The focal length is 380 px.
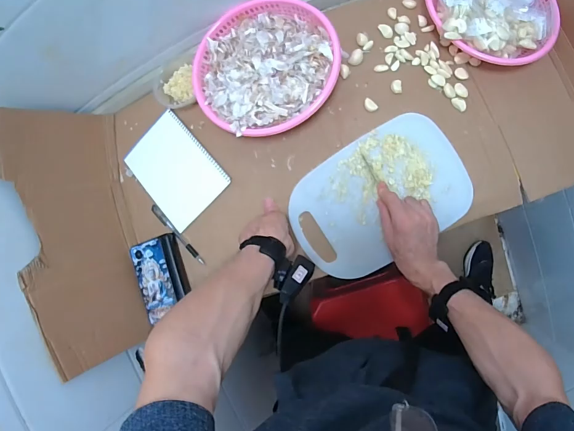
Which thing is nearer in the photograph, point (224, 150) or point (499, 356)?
point (499, 356)

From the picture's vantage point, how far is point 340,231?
65.6cm

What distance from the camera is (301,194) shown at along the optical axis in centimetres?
66.8

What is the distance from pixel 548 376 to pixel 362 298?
0.68 meters

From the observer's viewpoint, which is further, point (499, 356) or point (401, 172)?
point (401, 172)

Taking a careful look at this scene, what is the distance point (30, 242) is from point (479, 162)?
2.538 ft

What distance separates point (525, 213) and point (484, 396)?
843 millimetres

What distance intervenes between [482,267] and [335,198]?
0.90 meters

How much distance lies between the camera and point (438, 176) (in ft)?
2.02

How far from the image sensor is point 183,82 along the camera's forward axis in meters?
0.67

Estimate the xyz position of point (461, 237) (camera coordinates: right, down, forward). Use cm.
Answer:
(69.6, 7.4, 140.2)

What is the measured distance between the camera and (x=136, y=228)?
72.4cm

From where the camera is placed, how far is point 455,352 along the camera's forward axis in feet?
1.77

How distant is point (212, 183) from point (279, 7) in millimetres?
347

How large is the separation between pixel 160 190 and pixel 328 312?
537 millimetres

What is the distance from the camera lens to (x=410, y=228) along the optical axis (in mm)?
550

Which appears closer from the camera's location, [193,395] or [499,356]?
[193,395]

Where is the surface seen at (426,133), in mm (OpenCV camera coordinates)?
(238, -148, 619)

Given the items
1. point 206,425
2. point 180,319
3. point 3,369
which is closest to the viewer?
point 206,425

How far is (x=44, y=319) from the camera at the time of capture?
1.590 feet

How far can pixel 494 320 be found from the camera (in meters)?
0.41

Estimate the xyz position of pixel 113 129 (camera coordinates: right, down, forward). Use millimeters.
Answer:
(-367, -191, 731)

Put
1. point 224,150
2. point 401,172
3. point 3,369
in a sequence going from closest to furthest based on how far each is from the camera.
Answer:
point 3,369, point 401,172, point 224,150
